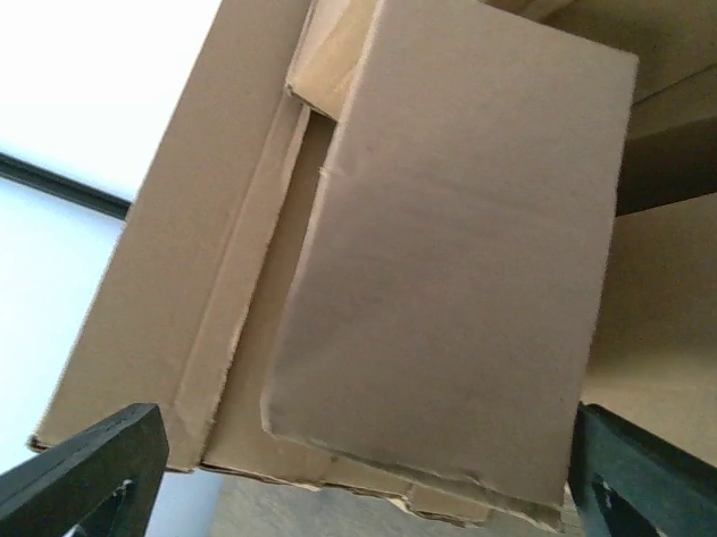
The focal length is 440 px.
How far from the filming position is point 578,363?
0.09m

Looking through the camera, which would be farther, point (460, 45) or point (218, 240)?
point (218, 240)

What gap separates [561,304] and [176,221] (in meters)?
0.16

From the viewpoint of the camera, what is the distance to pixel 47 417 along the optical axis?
0.16 metres

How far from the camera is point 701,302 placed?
0.392 feet

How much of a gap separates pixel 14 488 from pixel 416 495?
0.23 meters

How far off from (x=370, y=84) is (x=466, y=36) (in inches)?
1.02

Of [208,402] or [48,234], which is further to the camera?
[48,234]

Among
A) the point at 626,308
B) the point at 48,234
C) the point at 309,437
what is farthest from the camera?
the point at 48,234

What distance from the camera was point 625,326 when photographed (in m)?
0.14

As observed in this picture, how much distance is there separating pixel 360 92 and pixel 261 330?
132mm

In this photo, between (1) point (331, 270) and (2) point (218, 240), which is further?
(2) point (218, 240)

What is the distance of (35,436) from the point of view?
0.16 m

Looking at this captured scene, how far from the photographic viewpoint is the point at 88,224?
723mm

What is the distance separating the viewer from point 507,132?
10.2 centimetres

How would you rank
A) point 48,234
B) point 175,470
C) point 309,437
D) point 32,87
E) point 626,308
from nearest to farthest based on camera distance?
point 309,437
point 626,308
point 175,470
point 32,87
point 48,234

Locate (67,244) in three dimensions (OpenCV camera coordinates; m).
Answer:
(-0.468, -0.038, 0.704)

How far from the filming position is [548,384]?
0.09m

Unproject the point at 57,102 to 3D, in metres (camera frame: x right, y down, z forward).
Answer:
(-0.379, -0.209, 0.551)

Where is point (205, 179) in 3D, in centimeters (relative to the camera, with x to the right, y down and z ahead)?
(-7.0, -4.0, 20.2)

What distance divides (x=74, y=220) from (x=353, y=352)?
77.8 cm

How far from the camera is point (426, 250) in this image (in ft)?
0.32

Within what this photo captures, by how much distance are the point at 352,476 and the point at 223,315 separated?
0.11 m
